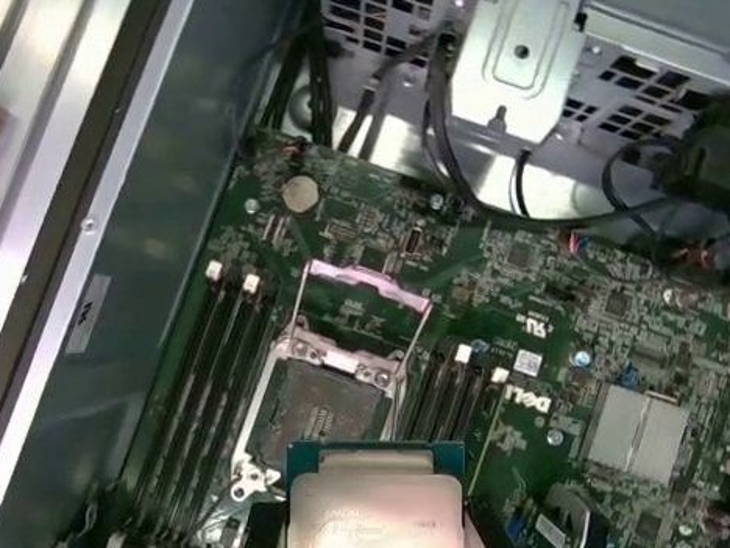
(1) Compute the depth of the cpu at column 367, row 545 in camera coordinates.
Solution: The depth is 148 millimeters.
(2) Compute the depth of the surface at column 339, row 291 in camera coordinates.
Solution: The depth is 335 millimeters.
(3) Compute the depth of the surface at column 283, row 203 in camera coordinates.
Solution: The depth is 338 millimeters.
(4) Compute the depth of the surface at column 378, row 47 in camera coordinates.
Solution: The depth is 345 millimeters.
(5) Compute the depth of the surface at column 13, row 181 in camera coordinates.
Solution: The depth is 356 millimeters.
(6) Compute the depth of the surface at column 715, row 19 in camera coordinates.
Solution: The depth is 267 millimeters.
